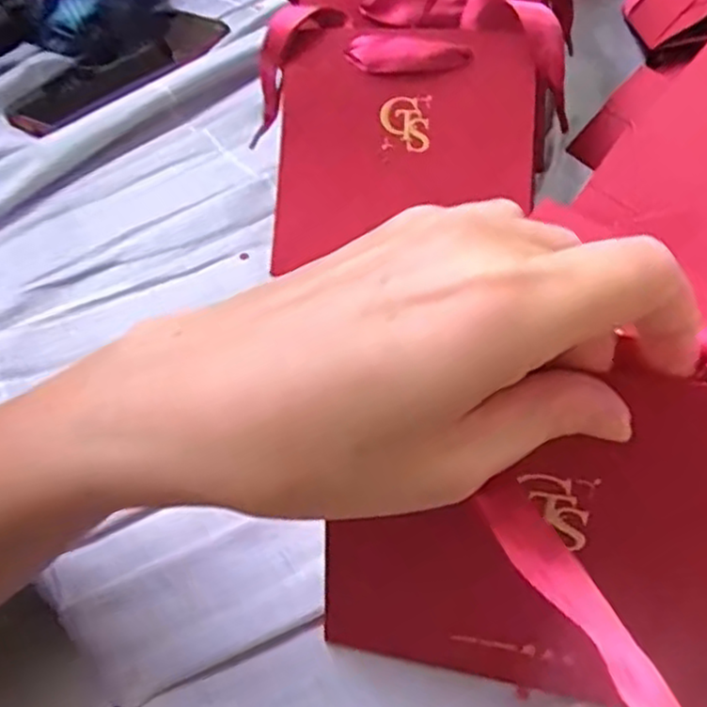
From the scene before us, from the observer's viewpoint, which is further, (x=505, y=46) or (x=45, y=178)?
(x=45, y=178)

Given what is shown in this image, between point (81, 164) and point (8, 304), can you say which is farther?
point (81, 164)

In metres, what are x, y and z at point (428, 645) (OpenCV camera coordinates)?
(0.027, 0.104, 0.263)

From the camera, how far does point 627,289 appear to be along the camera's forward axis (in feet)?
0.481

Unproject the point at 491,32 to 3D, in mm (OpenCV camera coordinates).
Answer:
(76, -177, 379)

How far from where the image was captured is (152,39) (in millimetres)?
586

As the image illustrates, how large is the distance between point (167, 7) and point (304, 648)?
0.504m

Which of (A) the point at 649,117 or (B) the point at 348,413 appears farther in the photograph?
(A) the point at 649,117

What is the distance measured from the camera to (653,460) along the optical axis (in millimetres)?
199

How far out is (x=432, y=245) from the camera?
5.91 inches

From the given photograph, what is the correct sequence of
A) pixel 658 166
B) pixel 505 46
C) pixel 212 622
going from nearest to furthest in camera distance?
1. pixel 212 622
2. pixel 658 166
3. pixel 505 46

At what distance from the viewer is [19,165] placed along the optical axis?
449 millimetres

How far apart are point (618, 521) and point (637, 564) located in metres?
0.018

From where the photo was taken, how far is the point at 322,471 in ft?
0.486

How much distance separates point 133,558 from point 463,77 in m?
0.292

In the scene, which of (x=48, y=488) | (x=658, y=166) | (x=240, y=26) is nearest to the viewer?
(x=48, y=488)

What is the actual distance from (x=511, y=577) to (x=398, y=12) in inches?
12.54

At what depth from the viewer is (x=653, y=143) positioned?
327mm

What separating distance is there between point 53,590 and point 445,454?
8.50 inches

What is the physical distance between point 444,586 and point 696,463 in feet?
0.314

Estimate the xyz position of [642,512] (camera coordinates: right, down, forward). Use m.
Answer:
(0.085, 0.047, 0.210)

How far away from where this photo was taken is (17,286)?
0.403 m

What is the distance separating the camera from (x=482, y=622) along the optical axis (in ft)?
0.829
